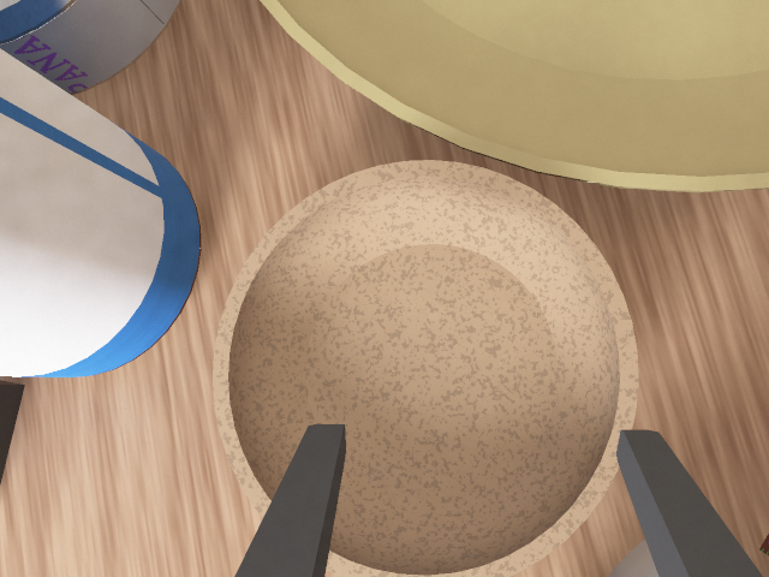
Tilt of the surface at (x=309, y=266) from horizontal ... 50°
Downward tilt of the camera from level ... 75°
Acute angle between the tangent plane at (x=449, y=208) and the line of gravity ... 37°
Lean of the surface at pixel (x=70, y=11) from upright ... 2°
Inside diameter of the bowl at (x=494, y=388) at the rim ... 3.2 in
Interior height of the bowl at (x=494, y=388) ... 0.7 in
